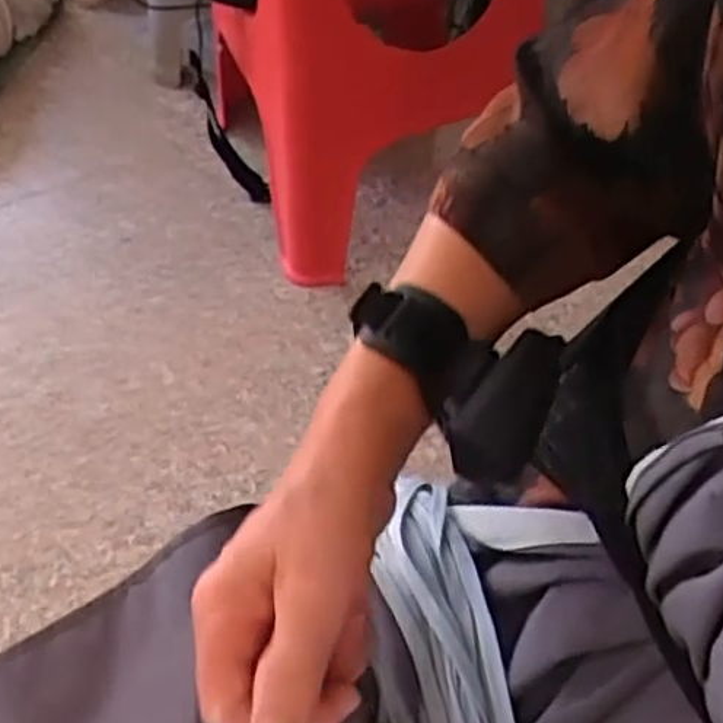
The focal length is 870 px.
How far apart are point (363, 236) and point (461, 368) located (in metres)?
0.808

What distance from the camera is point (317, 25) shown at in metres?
0.947

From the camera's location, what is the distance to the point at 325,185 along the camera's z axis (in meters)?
1.080

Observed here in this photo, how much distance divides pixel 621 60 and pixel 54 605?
2.591 ft

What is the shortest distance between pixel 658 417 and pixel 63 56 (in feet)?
4.687

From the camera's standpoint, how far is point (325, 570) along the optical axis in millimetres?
342

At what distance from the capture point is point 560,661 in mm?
394

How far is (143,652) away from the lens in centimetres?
40.8

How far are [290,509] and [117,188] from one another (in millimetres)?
1016

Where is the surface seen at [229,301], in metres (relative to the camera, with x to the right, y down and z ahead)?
(-0.171, -0.079, 1.112)

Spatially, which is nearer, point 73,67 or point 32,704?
point 32,704

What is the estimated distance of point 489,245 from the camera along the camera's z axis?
395 millimetres

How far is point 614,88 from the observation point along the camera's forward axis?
13.42 inches

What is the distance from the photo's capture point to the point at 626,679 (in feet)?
1.235

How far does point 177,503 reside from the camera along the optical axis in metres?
0.961

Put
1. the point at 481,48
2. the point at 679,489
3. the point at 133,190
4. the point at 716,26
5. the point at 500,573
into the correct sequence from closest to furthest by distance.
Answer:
1. the point at 716,26
2. the point at 679,489
3. the point at 500,573
4. the point at 481,48
5. the point at 133,190

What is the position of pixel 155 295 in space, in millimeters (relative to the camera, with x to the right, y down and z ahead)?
(-268, -86, 1110)

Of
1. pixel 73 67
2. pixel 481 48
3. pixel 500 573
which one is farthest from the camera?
pixel 73 67

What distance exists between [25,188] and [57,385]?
36.1 centimetres

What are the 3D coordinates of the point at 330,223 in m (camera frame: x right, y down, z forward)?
(-0.041, -0.178, 1.106)

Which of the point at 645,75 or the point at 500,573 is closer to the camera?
the point at 645,75

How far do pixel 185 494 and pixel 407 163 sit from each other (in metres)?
0.578
